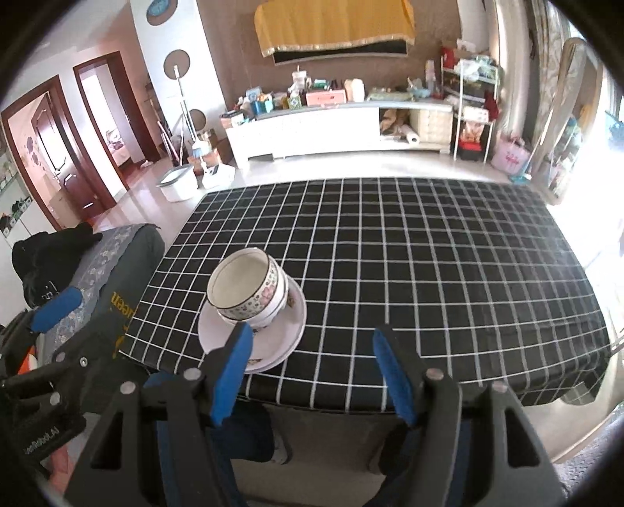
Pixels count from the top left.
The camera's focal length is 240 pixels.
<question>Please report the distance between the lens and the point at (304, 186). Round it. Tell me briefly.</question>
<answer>About 0.6 m.</answer>
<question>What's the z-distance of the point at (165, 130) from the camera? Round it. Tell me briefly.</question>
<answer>Somewhere near 1.7 m.</answer>
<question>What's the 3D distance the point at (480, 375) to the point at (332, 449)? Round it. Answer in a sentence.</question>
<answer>My estimate is 0.5 m.</answer>
